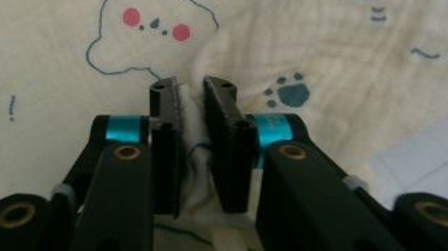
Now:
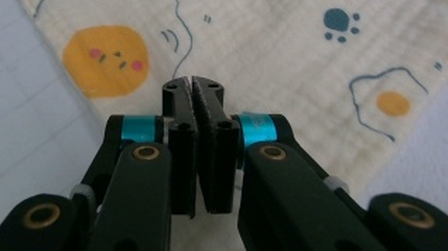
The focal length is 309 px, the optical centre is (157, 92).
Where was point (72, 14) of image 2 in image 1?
hidden
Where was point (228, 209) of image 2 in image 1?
on the gripper
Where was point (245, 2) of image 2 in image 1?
hidden
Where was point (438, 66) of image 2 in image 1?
out of view
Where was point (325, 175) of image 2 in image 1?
on the gripper
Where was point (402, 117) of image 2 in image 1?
out of view
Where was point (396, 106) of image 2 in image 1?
out of view
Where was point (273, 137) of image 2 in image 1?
on the gripper
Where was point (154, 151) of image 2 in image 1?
on the gripper
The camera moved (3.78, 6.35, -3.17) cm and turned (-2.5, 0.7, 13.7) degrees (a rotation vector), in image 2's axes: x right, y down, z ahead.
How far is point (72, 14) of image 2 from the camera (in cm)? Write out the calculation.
In image 1: hidden, so can't triangulate
Depth by eye ≈ 14.0 cm
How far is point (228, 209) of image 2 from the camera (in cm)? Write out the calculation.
In image 1: it moves with the camera, so can't triangulate
Depth by eye ≈ 8.0 cm
